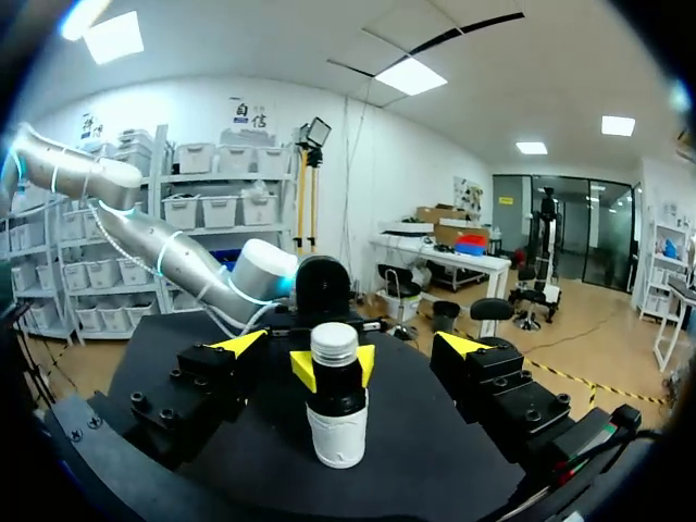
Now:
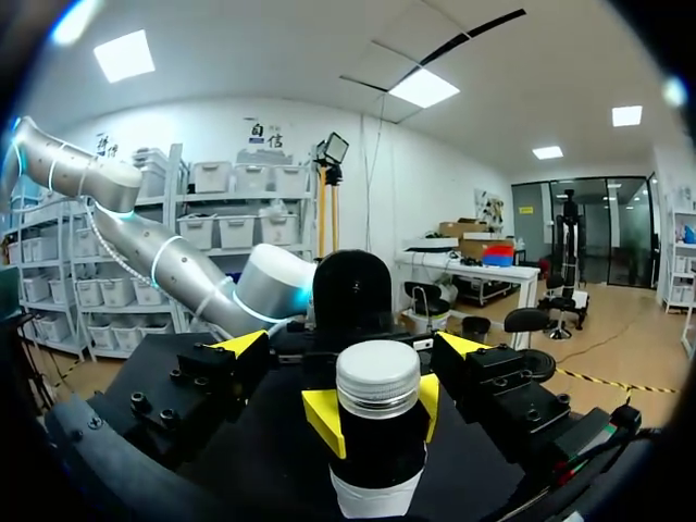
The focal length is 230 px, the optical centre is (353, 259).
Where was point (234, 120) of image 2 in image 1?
[219, 99]
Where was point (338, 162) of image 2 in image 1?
[320, 145]
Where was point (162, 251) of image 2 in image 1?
[167, 246]
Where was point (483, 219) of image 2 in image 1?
[461, 206]
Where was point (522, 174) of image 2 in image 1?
[504, 165]
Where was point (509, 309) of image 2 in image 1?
[478, 297]
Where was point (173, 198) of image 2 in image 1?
[158, 179]
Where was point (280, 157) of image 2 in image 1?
[263, 137]
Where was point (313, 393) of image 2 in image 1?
[298, 352]
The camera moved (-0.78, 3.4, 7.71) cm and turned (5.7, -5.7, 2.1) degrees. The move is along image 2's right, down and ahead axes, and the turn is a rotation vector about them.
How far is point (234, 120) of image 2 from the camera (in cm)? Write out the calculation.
In image 1: (219, 99)
Lens distortion: too large to triangulate
Depth by eye ≈ 171.3 cm
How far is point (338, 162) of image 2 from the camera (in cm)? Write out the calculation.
In image 1: (320, 145)
Lens distortion: too large to triangulate
Depth by eye ≈ 172.1 cm
